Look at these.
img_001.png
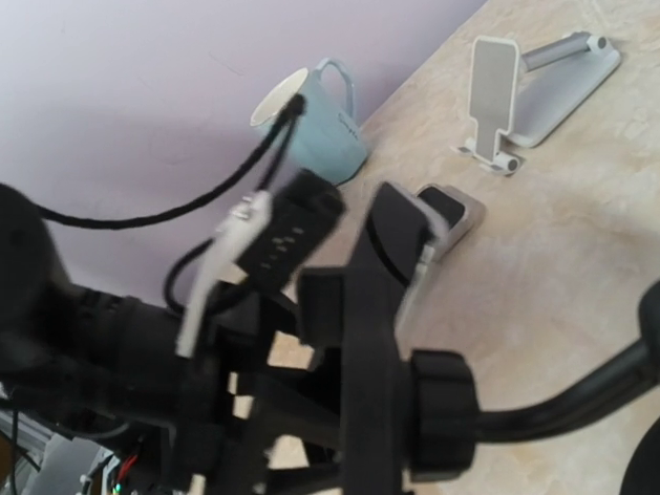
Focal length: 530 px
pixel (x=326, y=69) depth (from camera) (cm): 64.2
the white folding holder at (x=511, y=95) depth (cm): 36.2
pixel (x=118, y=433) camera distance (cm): 47.5
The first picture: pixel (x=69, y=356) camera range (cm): 21.1
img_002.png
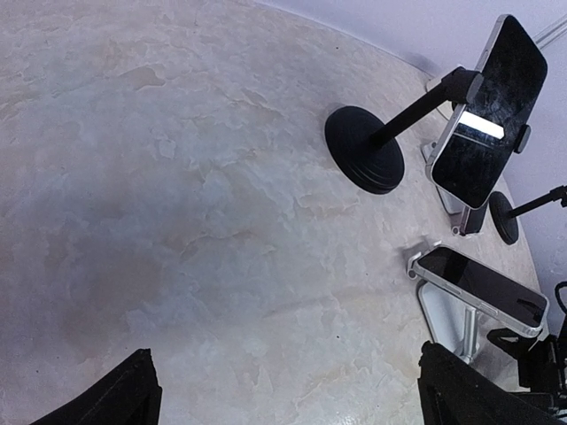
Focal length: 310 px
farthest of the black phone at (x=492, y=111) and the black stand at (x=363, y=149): black stand
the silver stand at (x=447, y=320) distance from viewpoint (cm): 32.0
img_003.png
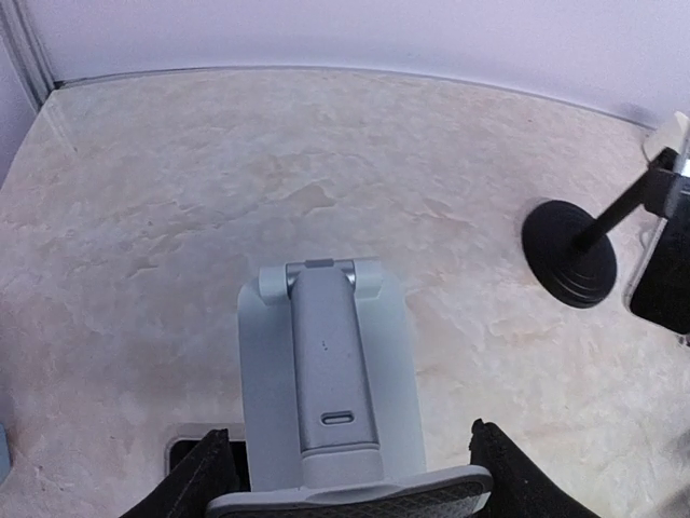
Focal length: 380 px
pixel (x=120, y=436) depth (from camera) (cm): 20.4
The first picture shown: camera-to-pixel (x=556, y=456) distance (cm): 23.2
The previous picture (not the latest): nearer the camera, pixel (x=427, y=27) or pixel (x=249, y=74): pixel (x=249, y=74)
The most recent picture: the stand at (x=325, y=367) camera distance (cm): 9.9
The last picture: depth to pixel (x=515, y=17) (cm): 37.9
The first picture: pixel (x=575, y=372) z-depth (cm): 25.3
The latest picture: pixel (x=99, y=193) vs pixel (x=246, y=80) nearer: pixel (x=99, y=193)
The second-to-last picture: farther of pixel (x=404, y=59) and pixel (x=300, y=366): pixel (x=404, y=59)
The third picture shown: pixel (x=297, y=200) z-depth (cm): 31.3
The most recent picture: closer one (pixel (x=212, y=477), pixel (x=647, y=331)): pixel (x=212, y=477)
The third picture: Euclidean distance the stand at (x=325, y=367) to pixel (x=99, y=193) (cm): 30.1
